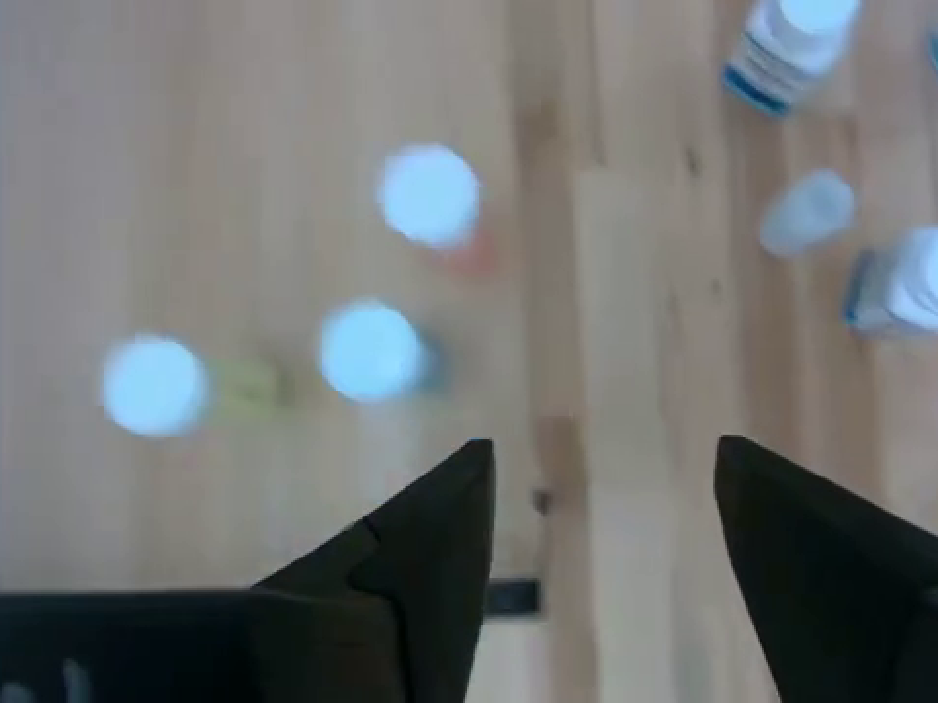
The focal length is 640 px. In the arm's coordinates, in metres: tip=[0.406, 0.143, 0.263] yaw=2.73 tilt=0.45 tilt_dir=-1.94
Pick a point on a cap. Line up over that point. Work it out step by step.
Cap: at (157, 383)
Going straight down, the gripper lands at: (577, 438)
Gap right in the image ~ -0.116 m
Gap up in the image ~ 0.019 m
Image right, in the arm's axes = (cos(yaw), sin(yaw)) = (cos(2.73), sin(2.73)) = (-0.916, 0.400)
Image up, in the arm's axes = (-sin(yaw), cos(yaw)) = (-0.400, -0.916)
Move = gap right * image right + gap up * image up = -0.116 * (-0.916, 0.400) + 0.019 * (-0.400, -0.916) = (0.099, -0.064) m
Goal = tip + move = (0.406, 0.143) + (0.099, -0.064) = (0.505, 0.079) m
Length of the move = sqrt(0.099**2 + (-0.064)**2) = 0.118 m
Lined up to begin with (within 0.02 m)? 0.118 >= 0.02, so no
